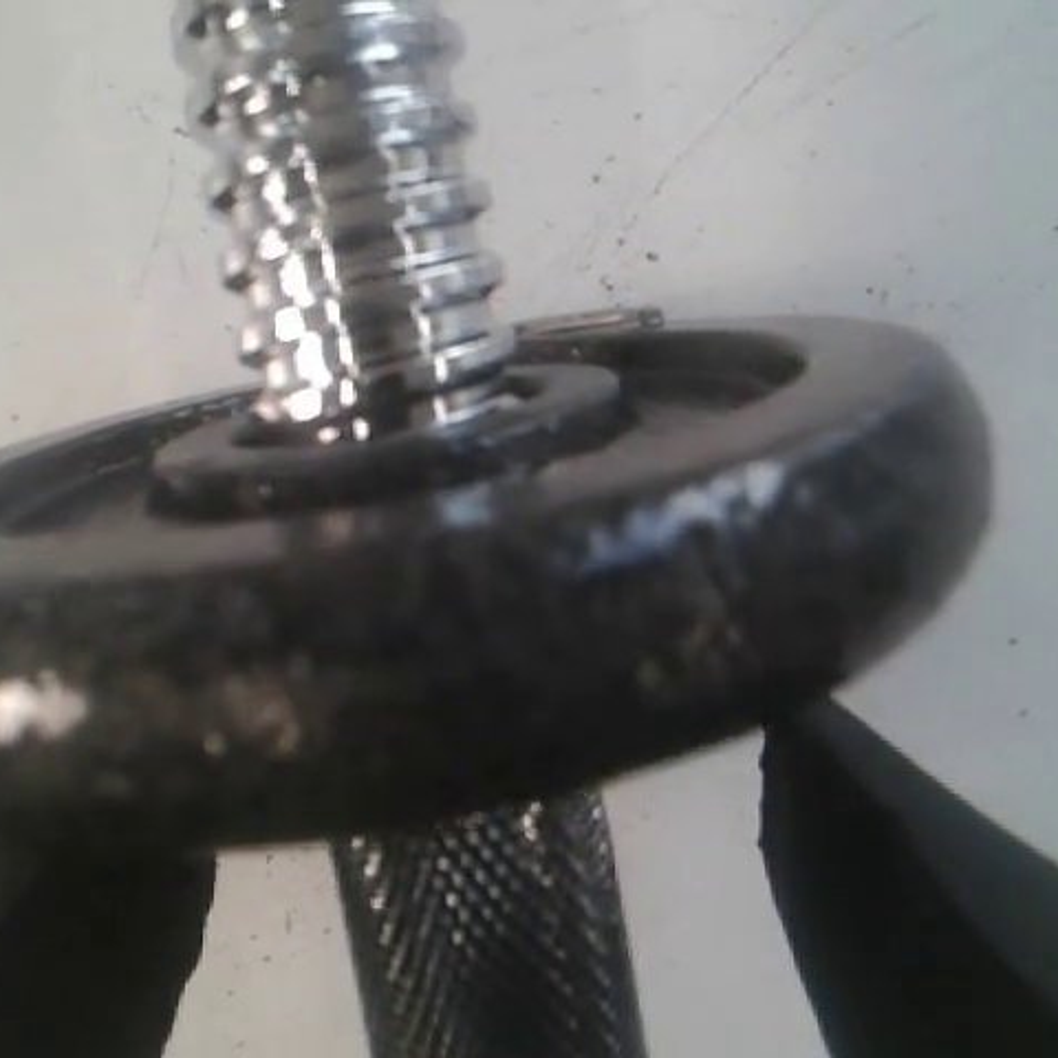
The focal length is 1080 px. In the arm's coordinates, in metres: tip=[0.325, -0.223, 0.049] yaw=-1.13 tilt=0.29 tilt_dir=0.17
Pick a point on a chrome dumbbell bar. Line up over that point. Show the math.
Chrome dumbbell bar: at (479, 924)
Going straight down, the gripper lands at: (489, 769)
Offset right in the picture ≈ -0.004 m
Offset up in the picture ≈ -0.001 m
Picture right, in the arm's axes = (cos(yaw), sin(yaw)) = (cos(-1.13), sin(-1.13)) = (0.427, -0.904)
Picture up, in the arm's axes = (-sin(yaw), cos(yaw)) = (0.904, 0.427)
Move = offset right · picture right + offset up · picture up = -0.004 · (0.427, -0.904) + (-0.001) · (0.904, 0.427) = (-0.003, 0.003) m
Goal = tip + move = (0.325, -0.223) + (-0.003, 0.003) = (0.322, -0.220) m
Distance to move = √((-0.003)² + 0.003²) = 0.004 m
Already lined up (within 0.02 m)? 0.004 < 0.02, so yes
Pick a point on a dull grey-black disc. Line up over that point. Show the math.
Dull grey-black disc: at (389, 638)
Going straight down, the gripper lands at: (489, 769)
Offset right in the picture ≈ -0.011 m
Offset up in the picture ≈ 0.031 m
Picture right, in the arm's axes = (cos(yaw), sin(yaw)) = (cos(-1.13), sin(-1.13)) = (0.427, -0.904)
Picture up, in the arm's axes = (-sin(yaw), cos(yaw)) = (0.904, 0.427)
Move = offset right · picture right + offset up · picture up = -0.011 · (0.427, -0.904) + 0.031 · (0.904, 0.427) = (0.023, 0.023) m
Goal = tip + move = (0.325, -0.223) + (0.023, 0.023) = (0.348, -0.200) m
Distance to move = √(0.023² + 0.023²) = 0.033 m
Already lined up (within 0.02 m)? 0.033 ≥ 0.02, so no
